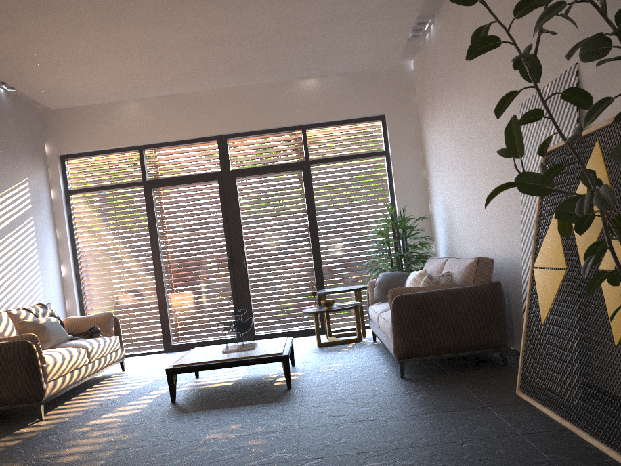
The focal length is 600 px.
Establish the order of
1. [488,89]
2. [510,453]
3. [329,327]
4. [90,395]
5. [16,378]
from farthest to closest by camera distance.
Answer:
[329,327] > [90,395] > [488,89] > [16,378] > [510,453]

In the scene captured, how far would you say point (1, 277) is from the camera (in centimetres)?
660

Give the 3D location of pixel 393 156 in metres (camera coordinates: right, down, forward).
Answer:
(1.14, -1.04, 8.29)

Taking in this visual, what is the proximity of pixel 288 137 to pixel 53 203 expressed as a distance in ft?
11.1

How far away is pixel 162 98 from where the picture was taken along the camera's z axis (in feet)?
27.3

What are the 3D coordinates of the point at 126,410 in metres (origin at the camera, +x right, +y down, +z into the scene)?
(-1.53, 1.47, 4.88)

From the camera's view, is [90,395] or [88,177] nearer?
[90,395]

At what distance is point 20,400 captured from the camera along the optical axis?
4.84 meters

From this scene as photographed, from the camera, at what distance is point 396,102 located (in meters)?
8.31

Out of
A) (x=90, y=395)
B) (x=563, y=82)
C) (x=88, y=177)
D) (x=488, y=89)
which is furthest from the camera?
(x=88, y=177)

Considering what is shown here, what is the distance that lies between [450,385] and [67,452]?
2.72 m

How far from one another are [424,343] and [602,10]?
3.12 metres

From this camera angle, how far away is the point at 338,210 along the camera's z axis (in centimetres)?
843

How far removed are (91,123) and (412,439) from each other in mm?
6717

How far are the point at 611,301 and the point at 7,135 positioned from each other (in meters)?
6.88

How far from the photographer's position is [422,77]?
786 cm

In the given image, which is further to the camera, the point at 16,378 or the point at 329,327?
the point at 329,327

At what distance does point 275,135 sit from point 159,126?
5.25 ft

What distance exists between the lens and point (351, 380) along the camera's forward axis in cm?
502

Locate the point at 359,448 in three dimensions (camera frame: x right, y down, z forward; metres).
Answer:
(0.27, 1.18, 3.22)

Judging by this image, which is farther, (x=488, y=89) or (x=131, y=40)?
(x=131, y=40)

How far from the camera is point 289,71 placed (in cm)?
765

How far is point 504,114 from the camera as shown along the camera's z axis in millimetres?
4942
